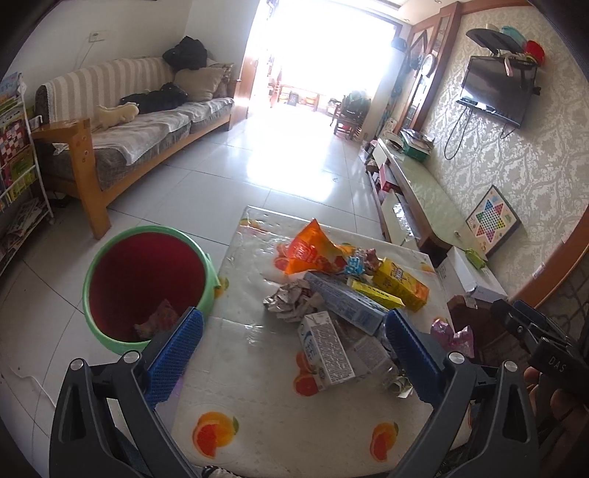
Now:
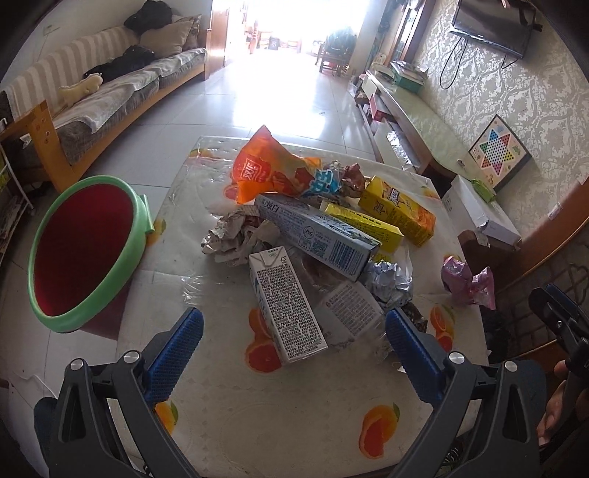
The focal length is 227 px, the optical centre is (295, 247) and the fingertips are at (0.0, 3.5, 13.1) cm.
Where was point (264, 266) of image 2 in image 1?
[315, 323]
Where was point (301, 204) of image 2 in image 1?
[336, 281]
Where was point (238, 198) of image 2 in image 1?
[286, 270]
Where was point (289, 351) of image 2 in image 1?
[332, 377]
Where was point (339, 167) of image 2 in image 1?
[362, 253]
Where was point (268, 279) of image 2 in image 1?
[318, 332]
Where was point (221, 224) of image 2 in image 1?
[283, 292]
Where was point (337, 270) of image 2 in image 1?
[360, 328]
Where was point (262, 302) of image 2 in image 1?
[311, 347]
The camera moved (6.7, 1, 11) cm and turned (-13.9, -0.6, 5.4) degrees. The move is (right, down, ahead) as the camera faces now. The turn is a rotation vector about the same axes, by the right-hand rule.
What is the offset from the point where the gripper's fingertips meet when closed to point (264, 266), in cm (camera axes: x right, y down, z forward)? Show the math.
Match in image 1: (315, 323)
Lens distortion: small
Corrected for the turn = (315, 323) rotated by (13.9, 0.6, -5.4) degrees = (321, 263)
Parallax in x = 321 - 264 = 57 px
Pixels from centre = 321 - 295 = 26 px
Depth = (focal length * move right - pixels from centre * move ahead) / parallax = (227 * 6.7 - 26 * 11) / 57 = (1520.9 - 286) / 57 = 1234.9 / 57 = 21.7 cm
Right of the camera = (x - centre x) * depth / focal length = (264 - 295) * 21.7 / 227 = -3.0 cm
Down from the camera = (y - centre y) * depth / focal length = (266 - 247) * 21.7 / 227 = 1.8 cm
Offset = (right, down, depth) - fingertips = (-3.0, 1.8, 21.7) - (0.0, 3.5, 13.1) = (-3.0, -1.7, 8.6) cm
Between the fingers? no
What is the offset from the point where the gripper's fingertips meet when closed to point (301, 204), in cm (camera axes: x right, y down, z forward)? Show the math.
Match in image 1: (336, 281)
Lens distortion: small
Corrected for the turn = (336, 281) rotated by (13.9, 0.6, -5.4) degrees = (339, 222)
Parallax in x = 339 - 301 = 38 px
Pixels from centre = 339 - 295 = 44 px
Depth = (focal length * move right - pixels from centre * move ahead) / parallax = (227 * 6.7 - 44 * 11) / 38 = (1520.9 - 484) / 38 = 1036.9 / 38 = 27.3 cm
Right of the camera = (x - centre x) * depth / focal length = (301 - 295) * 27.3 / 227 = 0.7 cm
Down from the camera = (y - centre y) * depth / focal length = (204 - 247) * 27.3 / 227 = -5.2 cm
Offset = (right, down, depth) - fingertips = (0.7, -5.2, 27.3) - (0.0, 3.5, 13.1) = (0.7, -8.7, 14.2) cm
Between the fingers? no
